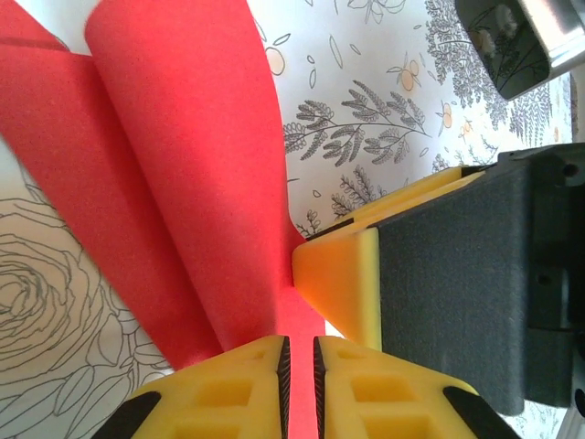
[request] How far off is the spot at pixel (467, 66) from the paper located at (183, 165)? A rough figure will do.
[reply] 22 centimeters.
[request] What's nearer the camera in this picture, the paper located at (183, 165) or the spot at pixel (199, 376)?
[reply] The spot at pixel (199, 376).
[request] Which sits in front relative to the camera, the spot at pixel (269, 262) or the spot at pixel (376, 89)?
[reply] The spot at pixel (269, 262).
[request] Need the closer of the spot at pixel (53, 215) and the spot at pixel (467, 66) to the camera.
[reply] The spot at pixel (53, 215).
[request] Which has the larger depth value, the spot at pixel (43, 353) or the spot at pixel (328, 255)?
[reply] The spot at pixel (328, 255).
